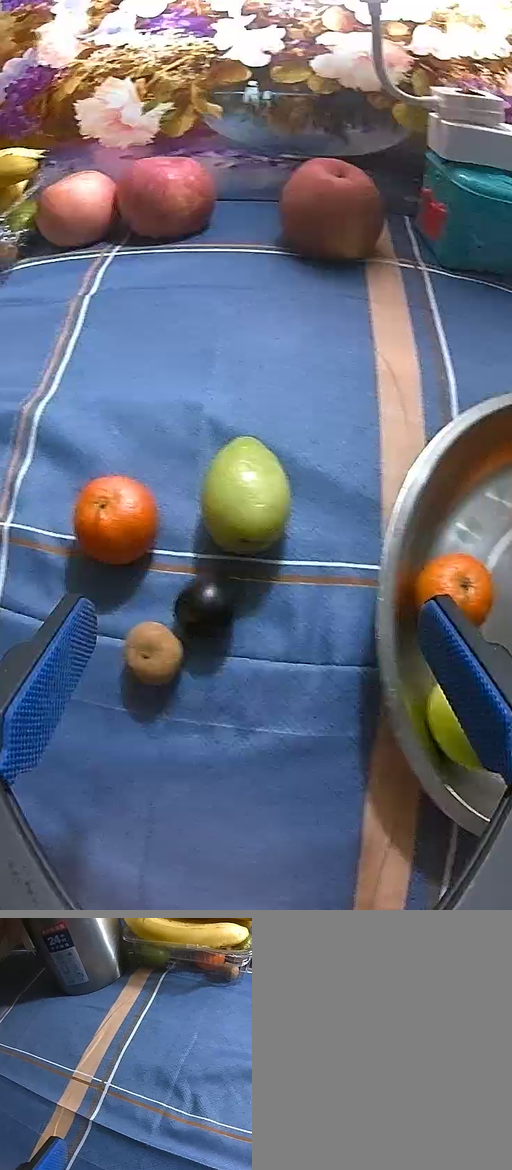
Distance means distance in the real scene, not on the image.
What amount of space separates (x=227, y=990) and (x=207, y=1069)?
119 millimetres

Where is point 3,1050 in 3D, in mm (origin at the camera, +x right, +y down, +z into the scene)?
(-179, 4, 302)

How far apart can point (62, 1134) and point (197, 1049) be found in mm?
163

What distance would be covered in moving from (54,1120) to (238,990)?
26.6 cm

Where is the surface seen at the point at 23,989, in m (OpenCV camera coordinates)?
(-0.185, -0.100, 0.379)

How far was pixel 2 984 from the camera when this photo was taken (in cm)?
41.7

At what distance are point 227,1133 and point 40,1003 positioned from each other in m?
0.309

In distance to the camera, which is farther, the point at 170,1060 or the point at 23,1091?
the point at 23,1091

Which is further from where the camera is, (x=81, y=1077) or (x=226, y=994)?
(x=226, y=994)

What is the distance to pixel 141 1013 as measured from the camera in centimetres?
27.6

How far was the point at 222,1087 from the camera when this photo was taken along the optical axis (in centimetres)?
20.2

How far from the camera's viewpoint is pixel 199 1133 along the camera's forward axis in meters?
0.182

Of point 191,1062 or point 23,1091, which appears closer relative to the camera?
point 191,1062

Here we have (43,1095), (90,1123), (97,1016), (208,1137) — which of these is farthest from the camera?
(97,1016)

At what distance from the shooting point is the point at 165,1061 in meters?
0.231

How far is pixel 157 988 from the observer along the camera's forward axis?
0.296m

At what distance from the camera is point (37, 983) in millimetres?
377

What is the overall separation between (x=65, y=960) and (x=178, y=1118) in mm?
233

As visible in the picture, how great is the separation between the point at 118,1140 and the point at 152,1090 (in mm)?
57

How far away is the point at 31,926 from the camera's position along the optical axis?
24.5 centimetres

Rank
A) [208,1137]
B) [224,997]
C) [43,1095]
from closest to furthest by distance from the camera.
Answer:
[208,1137] < [43,1095] < [224,997]

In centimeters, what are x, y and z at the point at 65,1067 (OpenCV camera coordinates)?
(-7.0, 2.5, 25.7)

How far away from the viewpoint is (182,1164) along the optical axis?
170 millimetres
